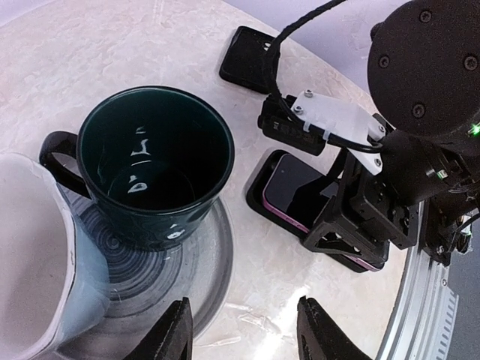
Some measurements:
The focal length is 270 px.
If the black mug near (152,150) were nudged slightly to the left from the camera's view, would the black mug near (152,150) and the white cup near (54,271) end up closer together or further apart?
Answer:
closer together
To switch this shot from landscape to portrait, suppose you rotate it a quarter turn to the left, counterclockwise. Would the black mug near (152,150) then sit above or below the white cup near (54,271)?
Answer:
above
